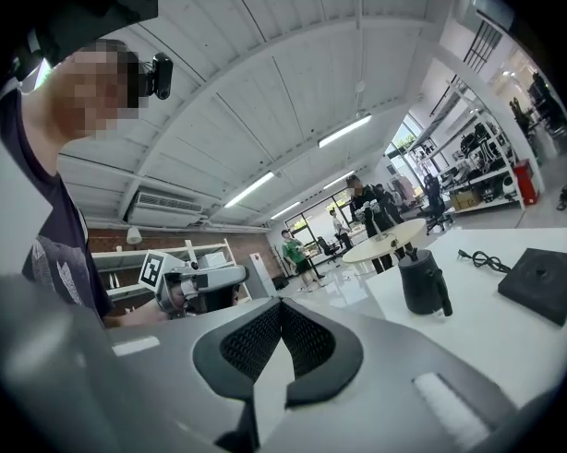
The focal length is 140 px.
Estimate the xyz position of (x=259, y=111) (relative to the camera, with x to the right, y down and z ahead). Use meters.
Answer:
(-0.308, -1.523, 1.519)

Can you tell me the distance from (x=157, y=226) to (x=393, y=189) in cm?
737.1

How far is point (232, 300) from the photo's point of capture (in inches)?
8.37

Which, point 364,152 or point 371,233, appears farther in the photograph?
point 364,152

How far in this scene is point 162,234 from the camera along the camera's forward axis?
218.1 centimetres

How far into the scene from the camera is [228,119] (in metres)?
1.43

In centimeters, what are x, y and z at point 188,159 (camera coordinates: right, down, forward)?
(-134.9, -96.7, 165.4)

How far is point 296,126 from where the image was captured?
2045mm

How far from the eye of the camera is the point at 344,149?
328.0cm

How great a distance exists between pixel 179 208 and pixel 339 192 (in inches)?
204.69

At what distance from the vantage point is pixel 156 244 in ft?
6.55

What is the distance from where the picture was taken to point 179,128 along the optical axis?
1.20 metres

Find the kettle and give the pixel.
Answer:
(421,281)

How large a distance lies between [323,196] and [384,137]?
298.1 centimetres

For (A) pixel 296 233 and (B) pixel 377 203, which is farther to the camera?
(A) pixel 296 233

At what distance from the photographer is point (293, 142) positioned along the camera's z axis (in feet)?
7.80

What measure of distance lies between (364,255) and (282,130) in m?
2.15

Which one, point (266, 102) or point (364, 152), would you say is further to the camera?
point (364, 152)
